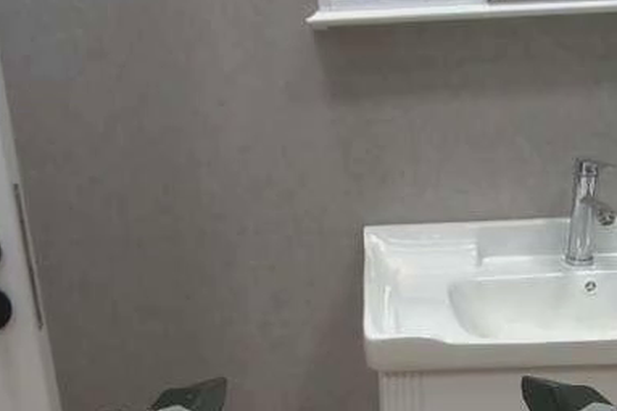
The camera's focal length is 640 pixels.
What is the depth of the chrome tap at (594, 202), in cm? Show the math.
Actual span ≈ 19.0 cm
Edges: (588, 265), (598, 162)
Span in pixels = √((598 - 588)² + (265 - 162)²) = 103 px
Depth = focal length · actual span / span in pixels = 640 · 19.0 / 103 = 118.1 cm
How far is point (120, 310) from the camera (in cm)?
129.8
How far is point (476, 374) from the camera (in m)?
0.80
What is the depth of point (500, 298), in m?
1.11
